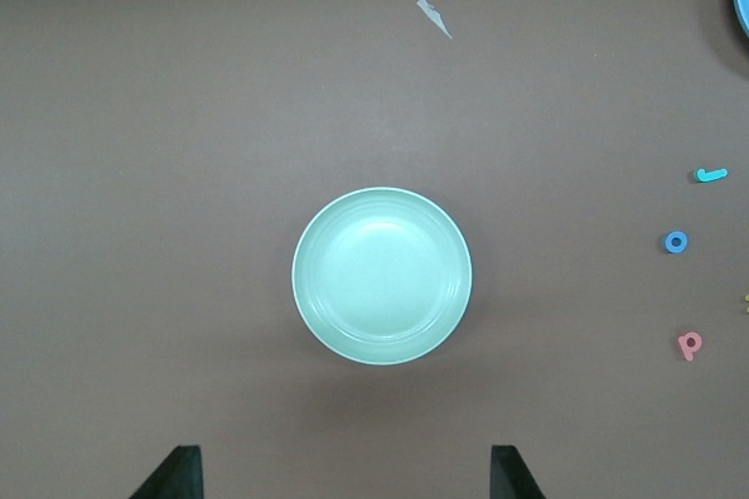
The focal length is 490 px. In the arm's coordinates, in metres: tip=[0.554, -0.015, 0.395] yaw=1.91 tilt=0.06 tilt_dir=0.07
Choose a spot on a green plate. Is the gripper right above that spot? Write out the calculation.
Green plate: pixel (381, 260)
Spot straight below the gripper: (374, 276)
Error right in the picture ≈ 0.008 m
Error up in the picture ≈ 0.019 m
Picture right, in the arm's axes = (cos(yaw), sin(yaw)) = (cos(1.91), sin(1.91)) = (-0.333, 0.943)
Picture up, in the arm's axes = (-sin(yaw), cos(yaw)) = (-0.943, -0.333)
Move = error right · picture right + error up · picture up = 0.008 · (-0.333, 0.943) + 0.019 · (-0.943, -0.333) = (-0.021, 0.001) m
Goal = tip + move = (0.554, -0.015) + (-0.021, 0.001) = (0.533, -0.014) m
Distance to move = √((-0.021)² + 0.001²) = 0.021 m
Lined up (within 0.02 m)? 0.021 ≥ 0.02, so no
